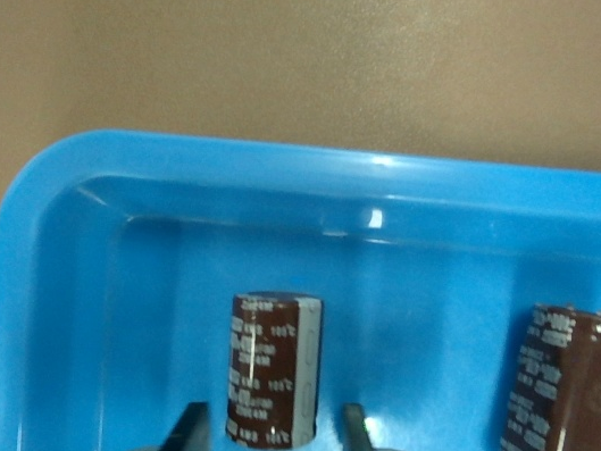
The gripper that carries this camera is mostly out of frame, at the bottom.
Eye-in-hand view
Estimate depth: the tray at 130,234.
roughly 15.6 centimeters

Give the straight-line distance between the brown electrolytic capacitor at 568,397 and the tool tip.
roughly 10.0 centimeters

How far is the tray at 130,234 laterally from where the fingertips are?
left 5.0 centimeters

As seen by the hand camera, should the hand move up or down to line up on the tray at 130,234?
up

